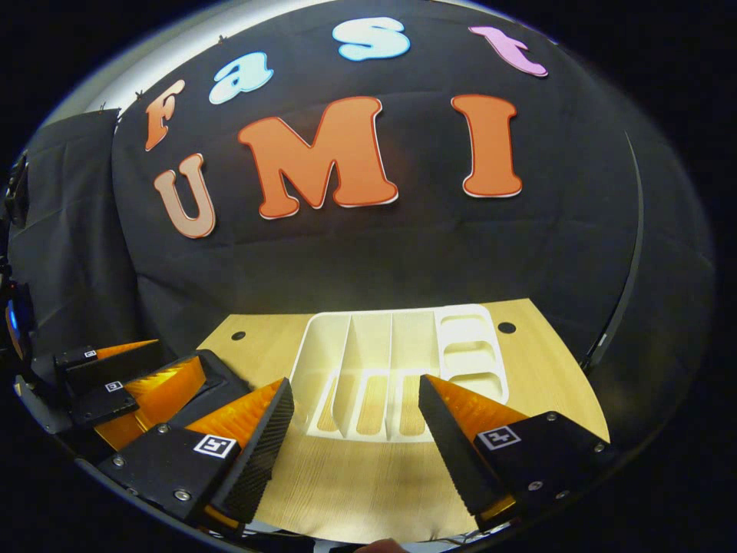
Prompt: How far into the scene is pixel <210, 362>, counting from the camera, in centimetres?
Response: 51.0 cm.

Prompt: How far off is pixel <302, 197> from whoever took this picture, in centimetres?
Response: 54.8 cm.

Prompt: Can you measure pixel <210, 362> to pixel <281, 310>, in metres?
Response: 0.330 m.

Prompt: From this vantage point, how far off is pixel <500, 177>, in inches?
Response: 17.9 in.

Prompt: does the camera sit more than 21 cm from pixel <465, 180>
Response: Yes.

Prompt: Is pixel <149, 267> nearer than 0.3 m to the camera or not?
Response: No.

